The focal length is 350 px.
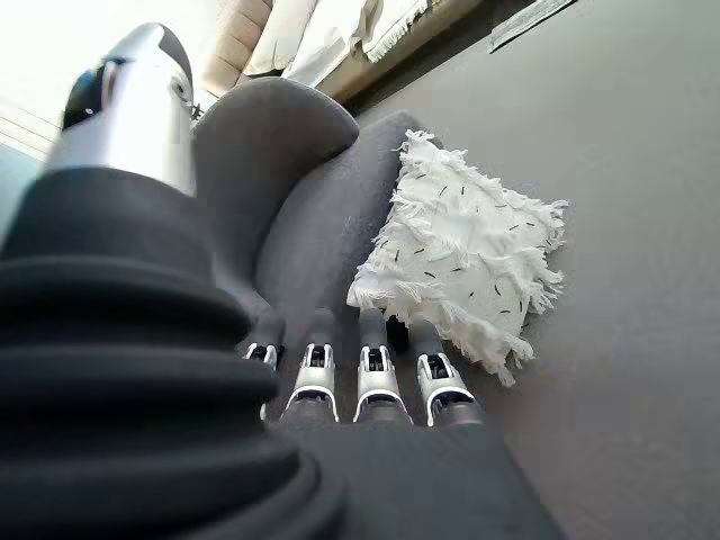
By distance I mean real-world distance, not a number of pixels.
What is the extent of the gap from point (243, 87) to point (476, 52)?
96.3 cm

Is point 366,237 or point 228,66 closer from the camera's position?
point 366,237

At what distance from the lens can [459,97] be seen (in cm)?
138.3

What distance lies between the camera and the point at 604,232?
0.754 m

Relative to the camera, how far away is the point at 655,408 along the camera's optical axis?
575mm

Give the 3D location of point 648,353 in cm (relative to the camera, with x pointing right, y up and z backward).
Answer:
(54.3, -18.3, -61.3)

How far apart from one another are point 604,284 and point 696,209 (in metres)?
0.199

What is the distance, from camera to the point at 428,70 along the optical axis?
1.672 meters

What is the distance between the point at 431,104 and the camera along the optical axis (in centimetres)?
152.2

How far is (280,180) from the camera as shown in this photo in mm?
1237

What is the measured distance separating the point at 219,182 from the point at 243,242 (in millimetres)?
226

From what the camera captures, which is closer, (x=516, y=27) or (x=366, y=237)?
(x=366, y=237)

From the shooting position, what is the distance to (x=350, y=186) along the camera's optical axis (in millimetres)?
879

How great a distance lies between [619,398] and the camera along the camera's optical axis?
0.613 meters

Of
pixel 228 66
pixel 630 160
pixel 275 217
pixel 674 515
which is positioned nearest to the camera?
pixel 674 515

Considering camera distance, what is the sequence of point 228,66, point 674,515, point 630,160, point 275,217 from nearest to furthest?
point 674,515 < point 630,160 < point 275,217 < point 228,66

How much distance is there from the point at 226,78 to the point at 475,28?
73.29 inches

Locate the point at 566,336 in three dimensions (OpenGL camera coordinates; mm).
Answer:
(468, -180, -715)

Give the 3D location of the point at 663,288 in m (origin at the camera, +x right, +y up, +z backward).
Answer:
(0.591, -0.074, -0.638)

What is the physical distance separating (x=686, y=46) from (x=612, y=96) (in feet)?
0.520

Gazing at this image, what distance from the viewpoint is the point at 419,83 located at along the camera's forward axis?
1.692 m

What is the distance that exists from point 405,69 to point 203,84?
1.560m

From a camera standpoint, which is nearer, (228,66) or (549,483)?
(549,483)
